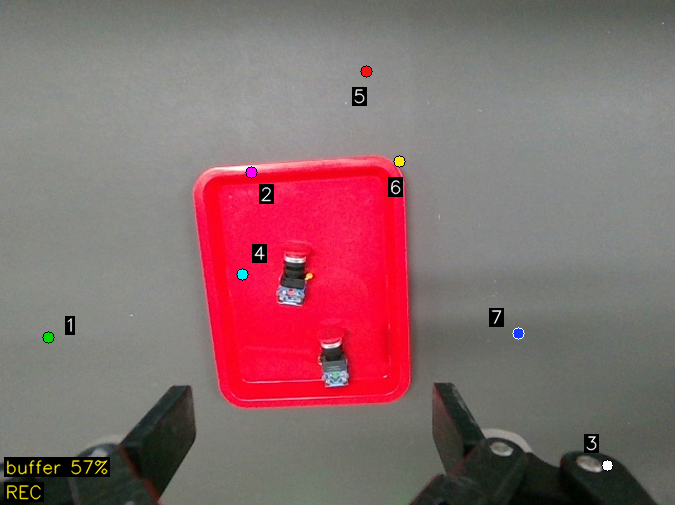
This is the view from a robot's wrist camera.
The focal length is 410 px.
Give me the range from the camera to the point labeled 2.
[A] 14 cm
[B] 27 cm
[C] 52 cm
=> [C]
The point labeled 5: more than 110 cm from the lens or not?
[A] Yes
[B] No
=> [B]
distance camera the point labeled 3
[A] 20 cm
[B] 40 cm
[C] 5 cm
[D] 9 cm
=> [D]
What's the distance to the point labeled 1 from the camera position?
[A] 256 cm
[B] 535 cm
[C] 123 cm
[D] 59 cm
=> [D]
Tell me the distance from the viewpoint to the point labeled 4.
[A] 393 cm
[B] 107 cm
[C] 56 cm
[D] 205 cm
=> [C]
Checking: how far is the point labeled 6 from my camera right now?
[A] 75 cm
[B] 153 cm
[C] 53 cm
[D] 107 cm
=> [C]
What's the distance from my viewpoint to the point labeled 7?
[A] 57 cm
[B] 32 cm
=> [A]
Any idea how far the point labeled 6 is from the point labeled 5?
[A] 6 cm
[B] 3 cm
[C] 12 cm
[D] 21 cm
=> [C]
